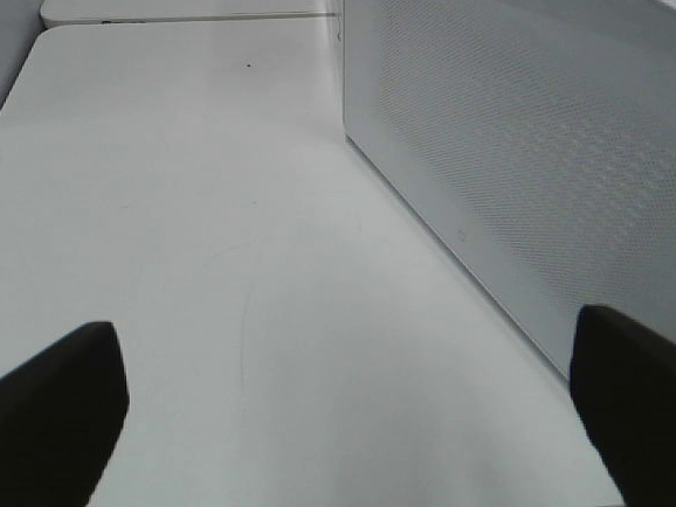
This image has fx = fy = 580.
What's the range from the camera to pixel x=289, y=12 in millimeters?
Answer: 693 millimetres.
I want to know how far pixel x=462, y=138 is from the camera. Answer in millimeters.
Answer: 382 millimetres.
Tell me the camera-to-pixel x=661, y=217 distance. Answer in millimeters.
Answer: 270 millimetres.
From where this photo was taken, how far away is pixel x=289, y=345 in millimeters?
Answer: 412 millimetres.
